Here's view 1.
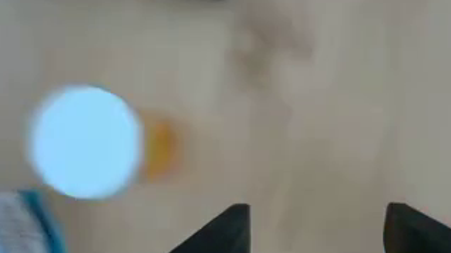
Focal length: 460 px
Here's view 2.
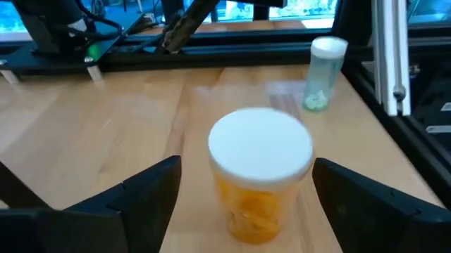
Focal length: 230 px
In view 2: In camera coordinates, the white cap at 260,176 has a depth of 8.7 cm.
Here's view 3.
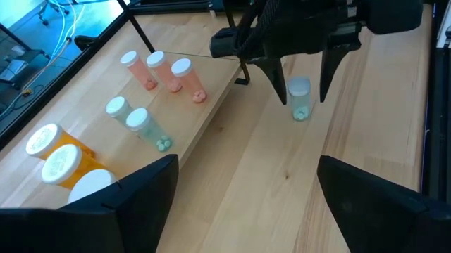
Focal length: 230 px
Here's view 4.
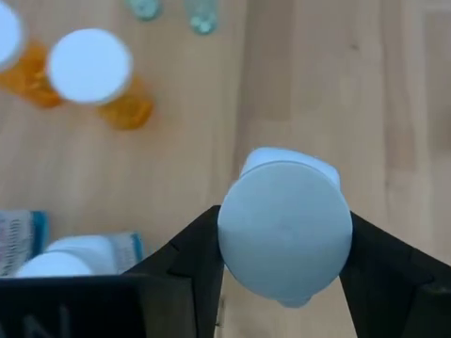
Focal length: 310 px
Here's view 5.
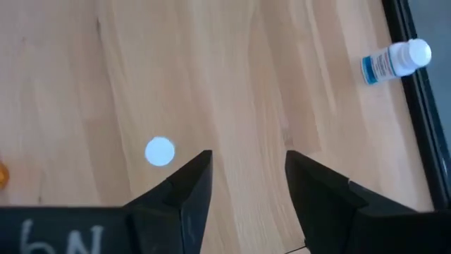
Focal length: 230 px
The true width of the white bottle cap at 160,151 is 2.7 cm.
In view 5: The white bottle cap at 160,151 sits 21.0 cm from the camera.
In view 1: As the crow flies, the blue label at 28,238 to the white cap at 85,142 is 7.1 cm.
